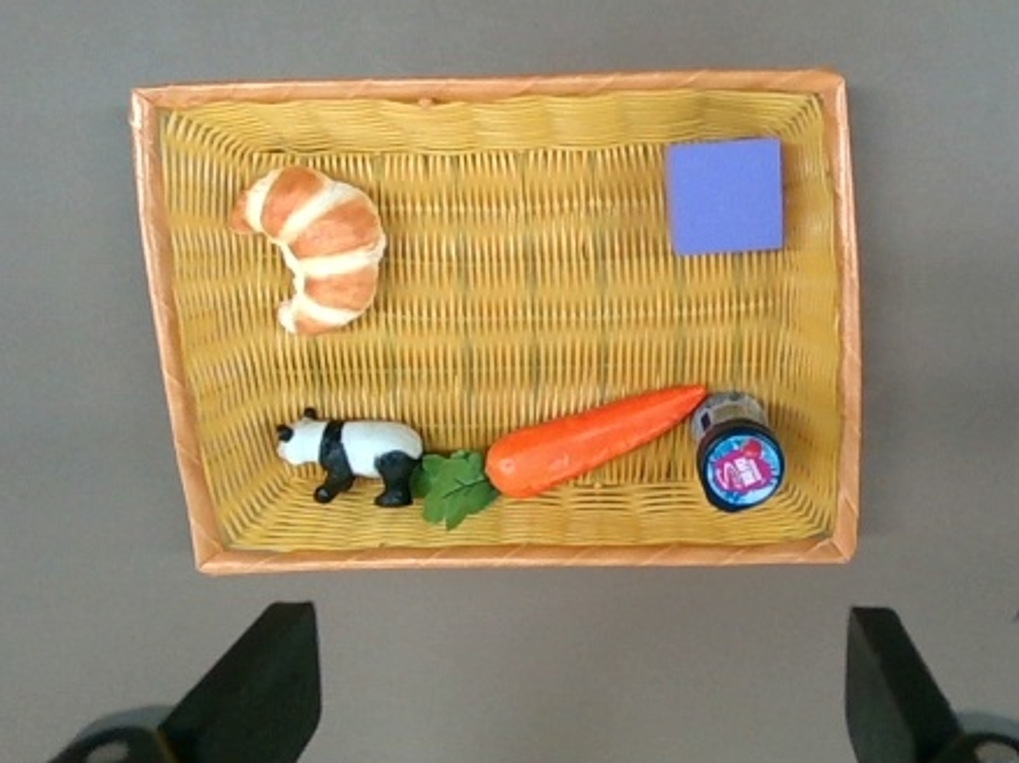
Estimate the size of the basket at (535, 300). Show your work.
Real size ~ 39.7 cm
Edges: (159, 332), (857, 314)
Size in the image = sqrt((857 - 159)**2 + (332 - 314)**2) = 698 px
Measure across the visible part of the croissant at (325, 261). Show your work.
Real size ~ 9.5 cm
Edges: (279, 170), (354, 317)
Size in the image = sqrt((354 - 279)**2 + (317 - 170)**2) = 165 px
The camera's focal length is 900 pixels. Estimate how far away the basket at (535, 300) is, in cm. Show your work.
Depth = focal length * real size / size in the image = 900 * 39.7 / 698 = 51.2 cm
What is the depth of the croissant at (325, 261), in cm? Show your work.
Depth = focal length * real size / size in the image = 900 * 9.5 / 165 = 51.8 cm
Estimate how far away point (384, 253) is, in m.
0.562
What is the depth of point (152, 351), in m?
0.576
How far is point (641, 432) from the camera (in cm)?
55.4
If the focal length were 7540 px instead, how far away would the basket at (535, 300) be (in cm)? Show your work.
Depth = focal length * real size / size in the image = 7540 * 39.7 / 698 = 428.9 cm
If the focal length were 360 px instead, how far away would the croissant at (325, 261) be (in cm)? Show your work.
Depth = focal length * real size / size in the image = 360 * 9.5 / 165 = 20.7 cm
